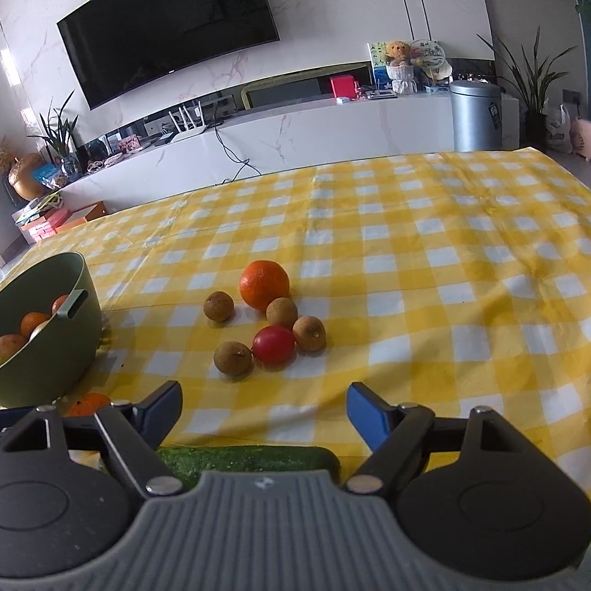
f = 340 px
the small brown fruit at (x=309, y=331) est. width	2.3 cm
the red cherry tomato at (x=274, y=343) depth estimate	24.9 cm
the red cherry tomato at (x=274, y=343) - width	3.1 cm
